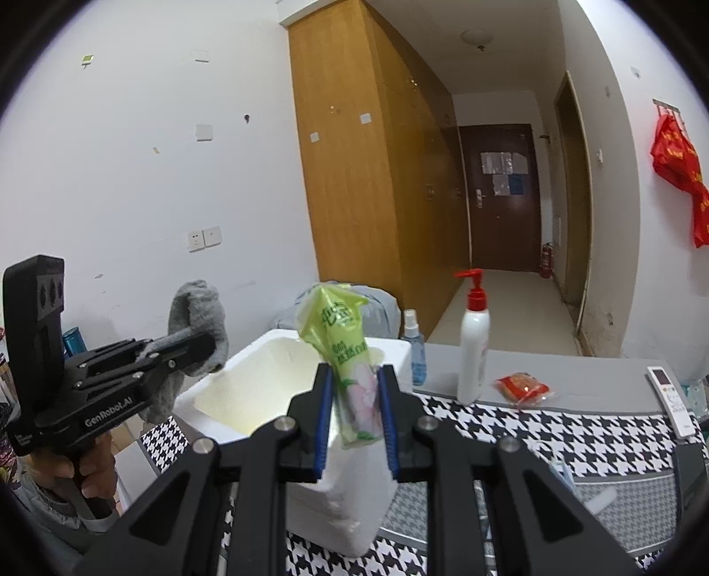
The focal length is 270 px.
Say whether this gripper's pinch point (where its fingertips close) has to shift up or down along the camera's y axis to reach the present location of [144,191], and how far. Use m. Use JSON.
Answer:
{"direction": "up", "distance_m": 0.489}

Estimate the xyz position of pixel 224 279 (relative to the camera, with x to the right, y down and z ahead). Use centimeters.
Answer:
(-63.1, -10.8, 120.2)

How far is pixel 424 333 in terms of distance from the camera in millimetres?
1959

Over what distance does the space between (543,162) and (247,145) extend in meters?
3.450

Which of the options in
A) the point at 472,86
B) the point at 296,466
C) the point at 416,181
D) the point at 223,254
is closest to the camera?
the point at 296,466

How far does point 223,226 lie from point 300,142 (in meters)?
0.781

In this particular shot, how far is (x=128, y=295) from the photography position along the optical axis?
800 mm

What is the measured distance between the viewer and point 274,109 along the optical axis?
128.2cm

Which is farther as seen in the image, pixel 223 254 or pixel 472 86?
pixel 472 86

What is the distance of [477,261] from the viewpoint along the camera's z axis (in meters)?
3.566

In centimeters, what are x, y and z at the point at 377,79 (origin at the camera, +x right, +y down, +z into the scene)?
(12.4, -122.4, 111.8)

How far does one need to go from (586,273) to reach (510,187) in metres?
1.647

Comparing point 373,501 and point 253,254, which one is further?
point 253,254

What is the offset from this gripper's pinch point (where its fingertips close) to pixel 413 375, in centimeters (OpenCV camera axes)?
(9.7, 8.9, 31.1)

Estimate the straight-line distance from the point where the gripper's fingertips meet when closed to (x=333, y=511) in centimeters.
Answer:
9.5

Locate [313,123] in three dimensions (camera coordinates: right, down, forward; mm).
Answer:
(-260, -1094, 1398)

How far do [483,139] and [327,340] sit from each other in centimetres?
392.1

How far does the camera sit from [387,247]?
147.4cm

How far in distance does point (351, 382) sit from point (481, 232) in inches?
151.34

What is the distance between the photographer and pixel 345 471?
0.133m

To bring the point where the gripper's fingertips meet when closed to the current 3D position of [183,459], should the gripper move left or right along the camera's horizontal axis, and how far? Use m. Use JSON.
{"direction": "left", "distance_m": 0.051}

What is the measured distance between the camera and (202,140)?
38.04 inches

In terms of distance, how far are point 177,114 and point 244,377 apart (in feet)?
4.236

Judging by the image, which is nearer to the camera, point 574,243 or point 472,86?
point 574,243

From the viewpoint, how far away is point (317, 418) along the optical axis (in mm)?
83

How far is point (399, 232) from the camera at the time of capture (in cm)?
143.9

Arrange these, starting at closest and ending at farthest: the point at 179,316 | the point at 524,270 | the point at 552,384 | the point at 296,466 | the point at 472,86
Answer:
the point at 296,466 < the point at 179,316 < the point at 552,384 < the point at 472,86 < the point at 524,270
